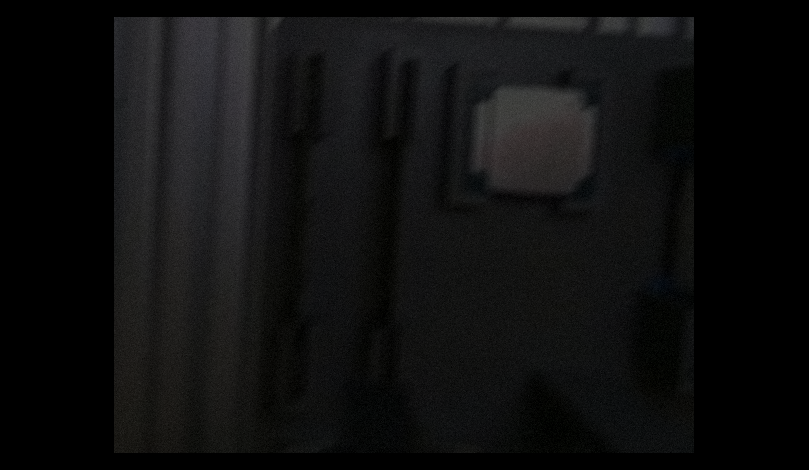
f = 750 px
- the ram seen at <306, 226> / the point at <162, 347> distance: 3.2 inches
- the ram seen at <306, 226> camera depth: 12.0 inches
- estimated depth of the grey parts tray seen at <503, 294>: 12.8 inches
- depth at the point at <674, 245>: 12.9 inches
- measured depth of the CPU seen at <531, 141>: 12.1 inches
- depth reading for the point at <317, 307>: 12.4 inches
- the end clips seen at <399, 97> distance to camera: 11.3 inches
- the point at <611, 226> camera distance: 13.0 inches
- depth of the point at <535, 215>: 12.7 inches
